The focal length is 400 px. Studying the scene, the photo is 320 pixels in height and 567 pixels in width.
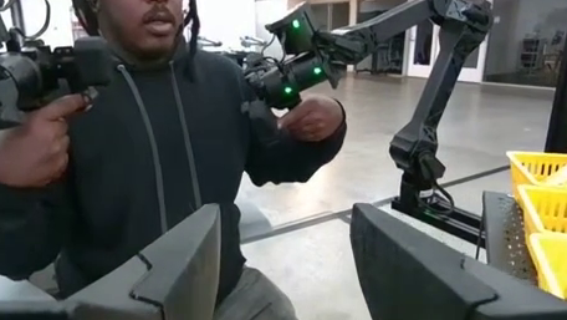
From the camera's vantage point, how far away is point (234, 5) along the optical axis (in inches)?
192.90

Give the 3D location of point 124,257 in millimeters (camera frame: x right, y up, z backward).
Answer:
(-285, -174, -697)

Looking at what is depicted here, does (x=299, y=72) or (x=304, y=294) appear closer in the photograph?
(x=299, y=72)

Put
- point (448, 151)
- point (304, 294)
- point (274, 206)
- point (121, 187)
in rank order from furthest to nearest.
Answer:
1. point (448, 151)
2. point (274, 206)
3. point (304, 294)
4. point (121, 187)

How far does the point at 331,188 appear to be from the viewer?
314.6 centimetres

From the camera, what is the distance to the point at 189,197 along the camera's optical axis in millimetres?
741

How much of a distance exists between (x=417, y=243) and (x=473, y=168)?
3.422 meters

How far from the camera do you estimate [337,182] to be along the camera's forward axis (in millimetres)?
3256

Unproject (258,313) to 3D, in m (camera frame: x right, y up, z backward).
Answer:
(-0.053, -0.307, -0.808)

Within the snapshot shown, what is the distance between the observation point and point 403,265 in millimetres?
79

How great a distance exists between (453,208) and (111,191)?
64.3 cm

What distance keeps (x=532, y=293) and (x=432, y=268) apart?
14mm

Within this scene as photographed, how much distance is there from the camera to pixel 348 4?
573.0cm

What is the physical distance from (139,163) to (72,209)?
0.453 ft

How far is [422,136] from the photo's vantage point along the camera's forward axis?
2.553ft

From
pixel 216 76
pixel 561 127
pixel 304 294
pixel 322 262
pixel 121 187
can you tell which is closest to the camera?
pixel 561 127

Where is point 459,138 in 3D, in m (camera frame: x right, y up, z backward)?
(1.634, 0.200, -3.903)

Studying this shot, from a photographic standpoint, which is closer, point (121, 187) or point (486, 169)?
point (121, 187)

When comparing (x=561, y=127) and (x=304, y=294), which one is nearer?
(x=561, y=127)

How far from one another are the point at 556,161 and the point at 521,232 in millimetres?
118

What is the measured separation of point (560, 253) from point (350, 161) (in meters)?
3.442

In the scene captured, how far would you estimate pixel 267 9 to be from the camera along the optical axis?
5425 millimetres

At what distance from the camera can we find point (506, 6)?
5.071 meters
